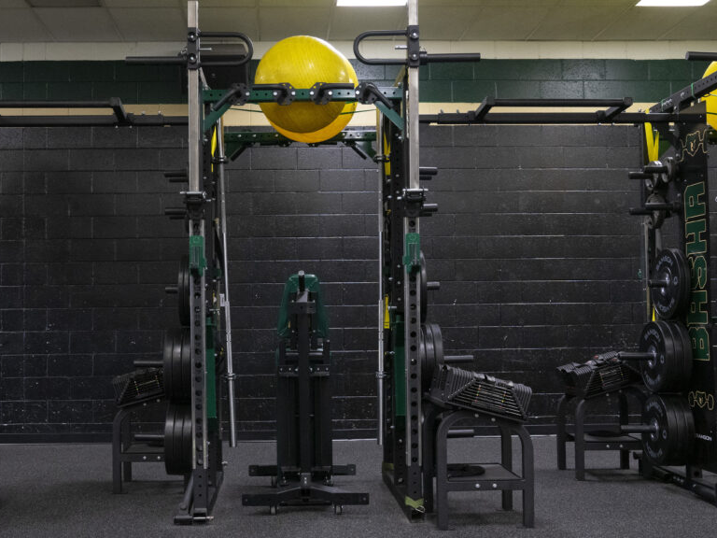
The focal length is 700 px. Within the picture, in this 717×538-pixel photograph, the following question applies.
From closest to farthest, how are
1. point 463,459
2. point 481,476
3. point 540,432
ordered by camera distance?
point 481,476
point 463,459
point 540,432

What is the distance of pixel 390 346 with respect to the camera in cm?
471

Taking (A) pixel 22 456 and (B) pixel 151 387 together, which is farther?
(A) pixel 22 456

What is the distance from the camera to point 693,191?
4914mm

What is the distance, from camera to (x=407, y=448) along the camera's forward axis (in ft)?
13.3

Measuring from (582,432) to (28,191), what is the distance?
532cm

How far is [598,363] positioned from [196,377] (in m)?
3.05

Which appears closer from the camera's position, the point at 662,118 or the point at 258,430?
the point at 662,118

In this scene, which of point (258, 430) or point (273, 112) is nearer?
point (273, 112)

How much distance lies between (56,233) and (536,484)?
4.78 meters

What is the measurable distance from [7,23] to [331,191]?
3.34m

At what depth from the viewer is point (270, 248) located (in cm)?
673

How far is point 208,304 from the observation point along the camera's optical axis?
428 cm

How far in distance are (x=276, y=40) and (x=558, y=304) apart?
3759mm

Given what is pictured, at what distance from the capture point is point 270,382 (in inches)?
262

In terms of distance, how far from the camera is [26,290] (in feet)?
21.3

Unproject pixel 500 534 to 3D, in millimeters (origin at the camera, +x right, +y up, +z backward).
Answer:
(772, -1446, -3875)

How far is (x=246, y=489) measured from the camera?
4843 mm

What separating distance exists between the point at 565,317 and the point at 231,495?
380 centimetres

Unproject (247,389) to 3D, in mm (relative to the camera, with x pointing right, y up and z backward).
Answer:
(-1054, -1151, -6623)

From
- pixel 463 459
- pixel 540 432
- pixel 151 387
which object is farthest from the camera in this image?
pixel 540 432

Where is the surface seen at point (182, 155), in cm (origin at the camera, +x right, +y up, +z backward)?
(-170, 110, -670)

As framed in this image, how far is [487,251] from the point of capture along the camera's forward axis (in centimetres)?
692
